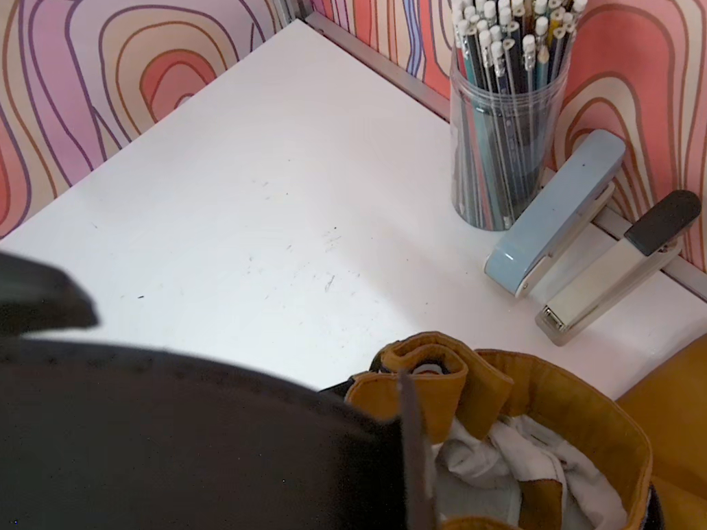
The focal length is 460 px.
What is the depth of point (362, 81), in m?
0.54
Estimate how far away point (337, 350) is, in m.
0.41
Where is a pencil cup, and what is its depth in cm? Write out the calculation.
Position in the image: (502, 127)
Edges: (454, 145), (550, 145)
Size in the image = 550 - 454 = 96 px
Physical size ≈ 7.8 cm
Distance = focal length · physical size / size in the image = 460 · 7.8 / 96 = 37.4 cm
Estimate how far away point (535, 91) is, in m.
0.32
